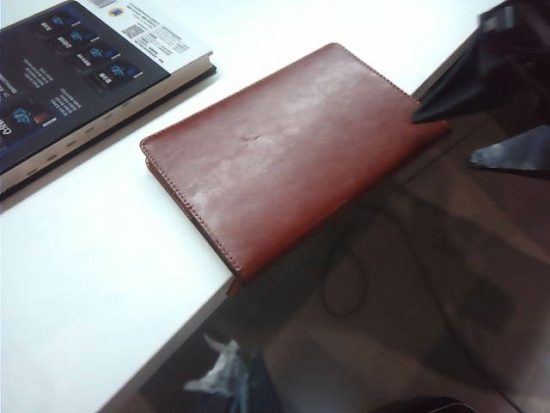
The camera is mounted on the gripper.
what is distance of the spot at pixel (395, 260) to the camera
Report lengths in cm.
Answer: 110.2 cm
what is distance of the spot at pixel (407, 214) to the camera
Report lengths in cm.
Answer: 117.9 cm
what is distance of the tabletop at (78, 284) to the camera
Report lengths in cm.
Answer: 27.4 cm
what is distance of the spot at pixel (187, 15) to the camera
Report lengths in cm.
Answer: 44.3 cm
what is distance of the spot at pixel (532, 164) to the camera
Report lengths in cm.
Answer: 30.3 cm
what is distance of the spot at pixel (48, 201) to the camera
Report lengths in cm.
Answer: 31.0 cm
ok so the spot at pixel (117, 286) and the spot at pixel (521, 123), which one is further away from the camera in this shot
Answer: the spot at pixel (521, 123)
